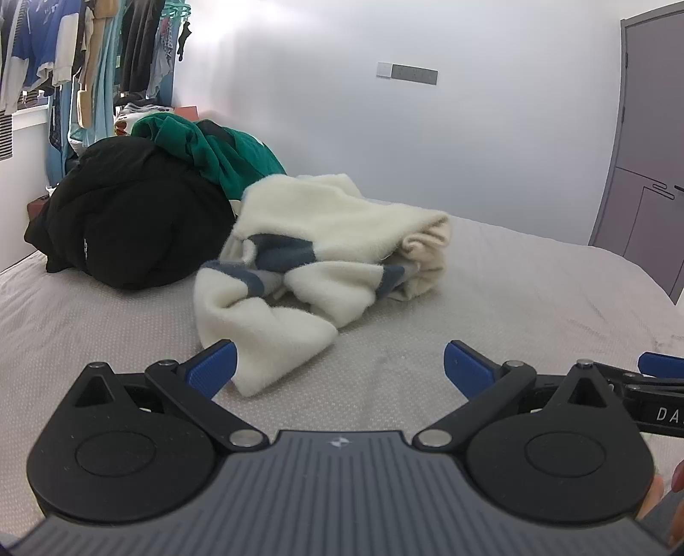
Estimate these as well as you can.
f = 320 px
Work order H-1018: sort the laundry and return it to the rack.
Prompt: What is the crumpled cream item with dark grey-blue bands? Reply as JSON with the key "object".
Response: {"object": "garment"}

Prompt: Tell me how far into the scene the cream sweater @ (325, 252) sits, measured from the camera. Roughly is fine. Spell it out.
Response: four hundred thirty-five millimetres

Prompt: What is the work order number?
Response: H-1018

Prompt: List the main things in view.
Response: Gripper, crumpled clothes, hanging clothes, pale fabric surface, white wall, grey door

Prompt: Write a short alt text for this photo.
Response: A gripper faces a pale surface with crumpled clothes on it, with more clothes hanging at the back left.

